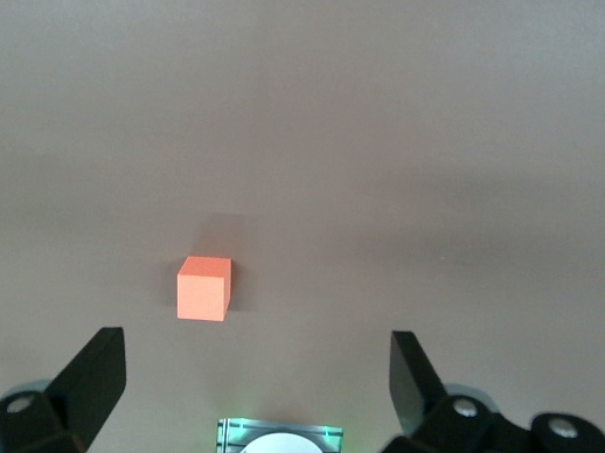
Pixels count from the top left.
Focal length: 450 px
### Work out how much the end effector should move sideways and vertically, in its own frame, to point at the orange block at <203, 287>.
9.8 centimeters to the left; 13.3 centimeters down

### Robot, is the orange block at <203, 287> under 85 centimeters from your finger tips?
yep

